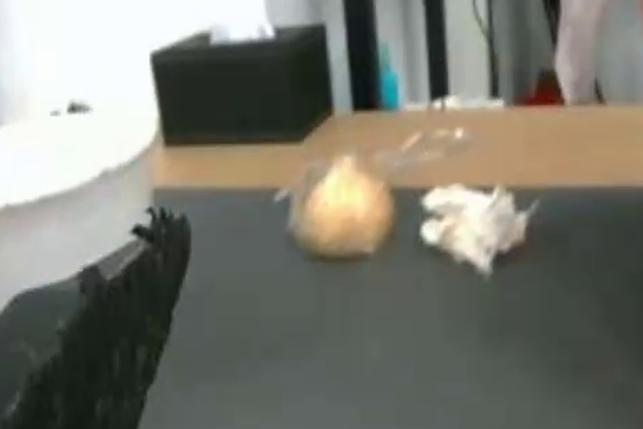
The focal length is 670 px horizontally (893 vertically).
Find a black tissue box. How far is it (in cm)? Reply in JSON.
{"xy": [237, 90], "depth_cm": 84.5}
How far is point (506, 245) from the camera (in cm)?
52.5
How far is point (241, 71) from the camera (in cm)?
83.6
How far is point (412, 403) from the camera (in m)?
0.394
